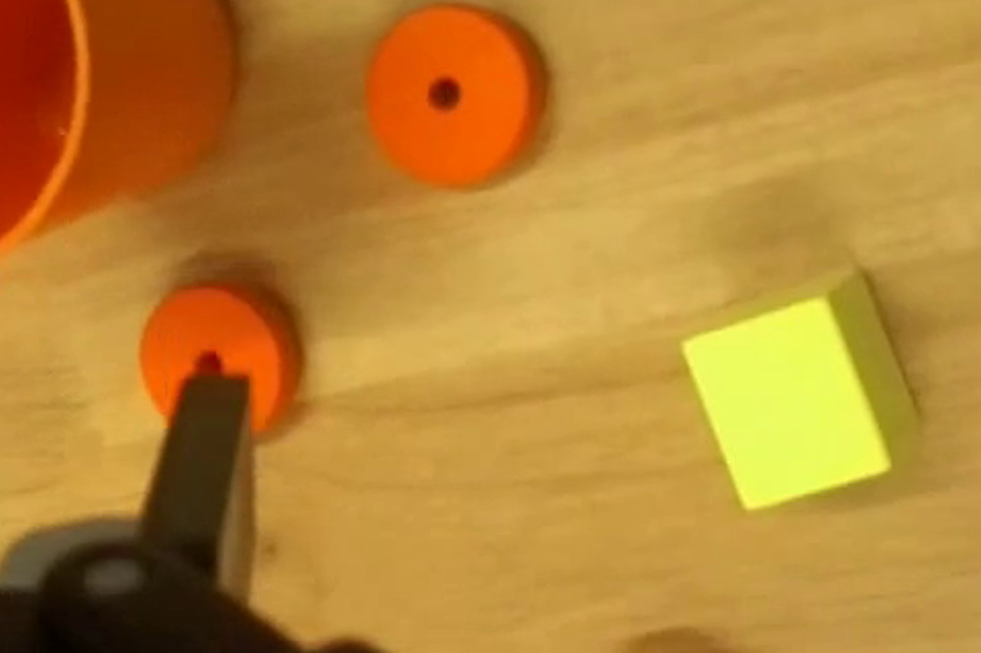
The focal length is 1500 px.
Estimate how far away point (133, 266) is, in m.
0.349
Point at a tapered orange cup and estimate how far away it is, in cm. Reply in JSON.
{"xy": [149, 58], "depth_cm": 27.8}
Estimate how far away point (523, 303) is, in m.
0.318
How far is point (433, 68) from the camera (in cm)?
30.6
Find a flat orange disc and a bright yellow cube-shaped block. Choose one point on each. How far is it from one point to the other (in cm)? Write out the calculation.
Flat orange disc: pixel (468, 137), depth ≈ 30.6 cm
Bright yellow cube-shaped block: pixel (790, 407), depth ≈ 27.2 cm
Difference in the image plane ≈ 7.7 cm
Depth difference = 30.6 - 27.2 = 3.4 cm
Straight-line distance = √(difference in the image plane² + depth difference²) = √(7.7² + 3.4²) = 8.4 cm
